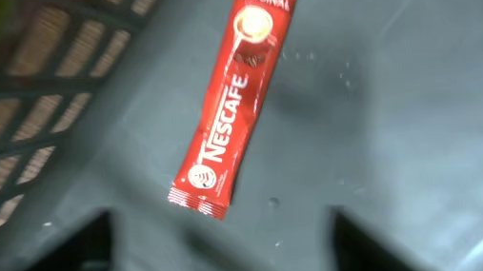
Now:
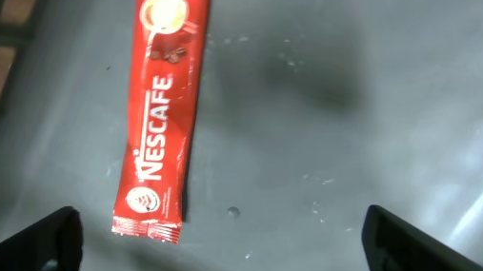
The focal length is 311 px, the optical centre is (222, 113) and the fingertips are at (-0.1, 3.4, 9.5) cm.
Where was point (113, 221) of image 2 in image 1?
[171, 191]
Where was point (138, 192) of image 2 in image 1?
[199, 169]
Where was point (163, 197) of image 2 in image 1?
[219, 177]
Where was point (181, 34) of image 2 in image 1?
[263, 44]
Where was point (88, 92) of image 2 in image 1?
[173, 79]
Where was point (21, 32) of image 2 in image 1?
[138, 22]
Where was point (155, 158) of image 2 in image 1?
[220, 143]
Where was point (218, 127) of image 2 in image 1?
[274, 126]
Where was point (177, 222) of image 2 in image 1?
[225, 202]
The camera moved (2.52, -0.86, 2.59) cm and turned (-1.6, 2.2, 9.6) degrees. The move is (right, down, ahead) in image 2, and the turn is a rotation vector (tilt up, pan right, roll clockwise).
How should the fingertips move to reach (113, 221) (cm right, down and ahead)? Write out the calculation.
Match in image 1: (171, 191)
Lens distortion: small
With the camera's turn undone = (171, 191) rotated by (1.6, -2.2, -9.6) degrees = (172, 191)
Shift in x = 172 − 113 = 59 px
Pixels from centre = 172 − 222 = -50 px
Depth = (focal length × move right − pixels from centre × move ahead) / shift = (311 × 2.52 − (-50) × 2.59) / 59 = (783.72 − (-129.5)) / 59 = 913.22 / 59 = 15.5 cm
Right of the camera = (x − centre x) × depth / focal length = (113 − 222) × 15.5 / 311 = -5.4 cm
Down from the camera = (y − centre y) × depth / focal length = (221 − 113) × 15.5 / 311 = 5.4 cm
From the fingertips = (right, down, depth) − fingertips = (-5.4, 5.4, 15.5) − (-0.1, 3.4, 9.5) = (-5.3, 2.0, 6.0) cm
Would closing now pinch that exact spot? no
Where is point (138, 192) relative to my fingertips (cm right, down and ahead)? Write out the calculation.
Match in image 1: (199, 169)
Lens distortion: small
With the camera's turn undone = (199, 169) rotated by (1.6, -2.2, -9.6) degrees = (196, 164)
Shift in x = 196 − 138 = 58 px
Pixels from centre = 196 − 222 = -26 px
Depth = (focal length × move right − pixels from centre × move ahead) / shift = (311 × 2.52 − (-26) × 2.59) / 58 = (783.72 − (-67.34)) / 58 = 851.06 / 58 = 14.7 cm
Right of the camera = (x − centre x) × depth / focal length = (138 − 222) × 14.7 / 311 = -4.0 cm
Down from the camera = (y − centre y) × depth / focal length = (192 − 113) × 14.7 / 311 = 3.7 cm
From the fingertips = (right, down, depth) − fingertips = (-4.0, 3.7, 14.7) − (-0.1, 3.4, 9.5) = (-3.9, 0.3, 5.2) cm
Would closing now pinch that exact spot? no
